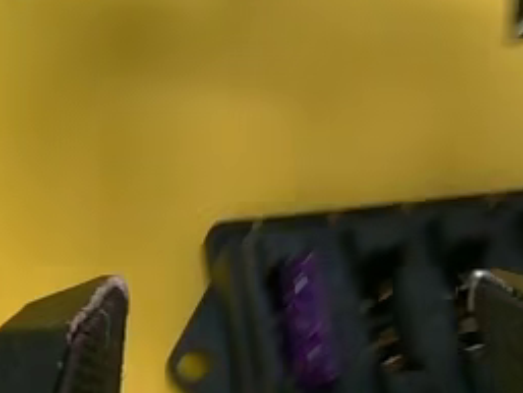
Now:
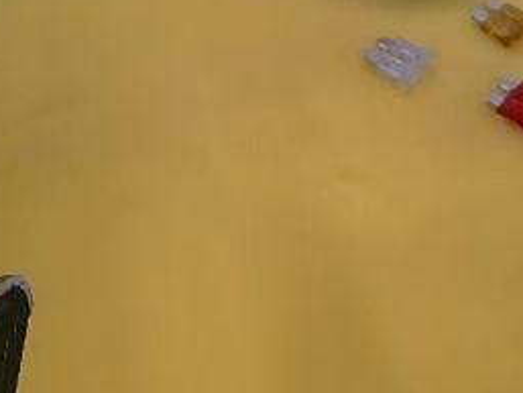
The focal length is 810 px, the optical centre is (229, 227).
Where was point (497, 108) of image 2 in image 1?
out of view
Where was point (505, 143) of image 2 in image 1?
out of view
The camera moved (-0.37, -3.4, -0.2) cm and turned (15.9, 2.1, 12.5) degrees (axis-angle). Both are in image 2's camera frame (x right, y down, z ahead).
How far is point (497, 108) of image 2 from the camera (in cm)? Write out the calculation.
Same point in image 1: out of view, so can't triangulate
Estimated depth ≈ 26.2 cm
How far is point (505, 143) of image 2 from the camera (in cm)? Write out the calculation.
Same point in image 1: out of view, so can't triangulate
Estimated depth ≈ 25.7 cm
